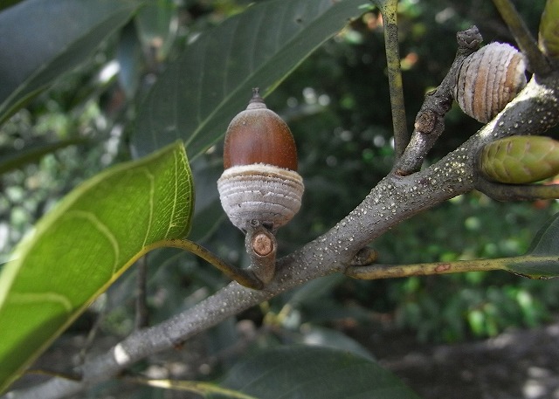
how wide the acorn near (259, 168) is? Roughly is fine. approx. 12 mm
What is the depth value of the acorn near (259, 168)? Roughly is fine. approx. 141 mm
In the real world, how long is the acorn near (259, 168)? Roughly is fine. approx. 23 mm
